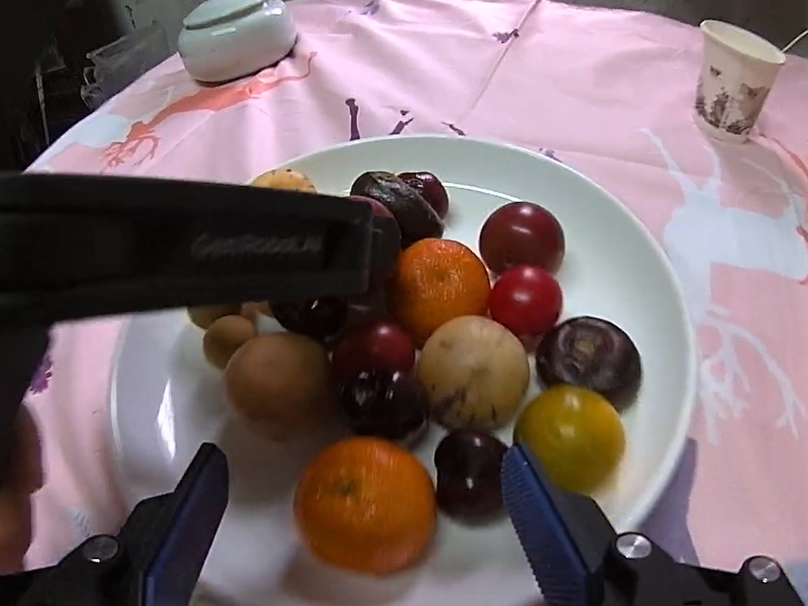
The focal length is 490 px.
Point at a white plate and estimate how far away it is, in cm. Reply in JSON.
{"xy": [165, 396], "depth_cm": 21.2}
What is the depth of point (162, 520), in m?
0.083
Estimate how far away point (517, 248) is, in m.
0.202
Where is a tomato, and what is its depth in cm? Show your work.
Location: (526, 299)
Opposite edges: (498, 280), (557, 320)
Span in pixels = √((557 - 498)² + (320 - 280)²) = 71 px
Actual span ≈ 2.9 cm
Distance = focal length × actual span / span in pixels = 490 × 2.9 / 71 = 20.0 cm
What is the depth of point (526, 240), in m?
0.201
